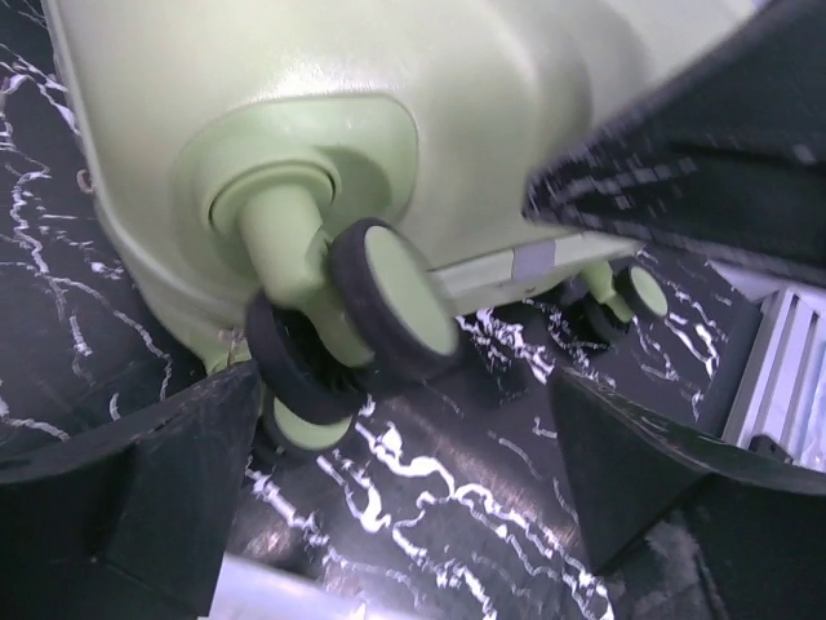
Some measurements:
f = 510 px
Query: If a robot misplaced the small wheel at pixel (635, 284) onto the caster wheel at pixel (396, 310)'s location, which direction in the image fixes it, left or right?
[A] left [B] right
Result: [B] right
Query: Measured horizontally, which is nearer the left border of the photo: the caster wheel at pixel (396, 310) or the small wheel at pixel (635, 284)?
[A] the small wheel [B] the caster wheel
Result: [B] the caster wheel
